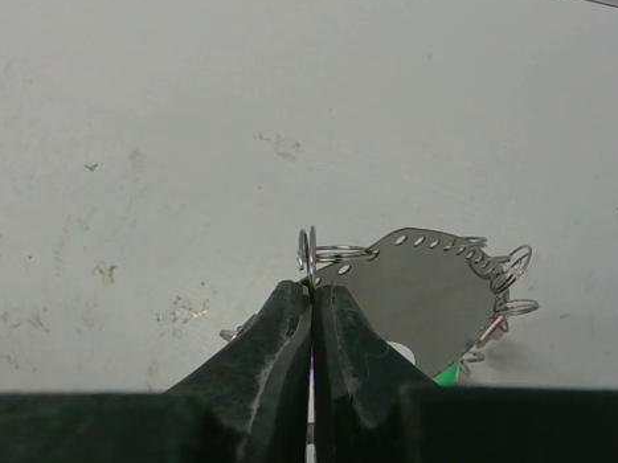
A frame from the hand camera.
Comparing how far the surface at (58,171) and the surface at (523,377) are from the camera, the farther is the surface at (58,171).
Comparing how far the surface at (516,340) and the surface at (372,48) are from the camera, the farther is the surface at (372,48).
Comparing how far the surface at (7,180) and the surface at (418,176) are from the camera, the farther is the surface at (7,180).
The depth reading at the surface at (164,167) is 17.7 inches.
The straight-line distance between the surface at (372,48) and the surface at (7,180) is 12.5 inches.
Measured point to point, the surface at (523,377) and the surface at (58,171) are 14.9 inches apart.
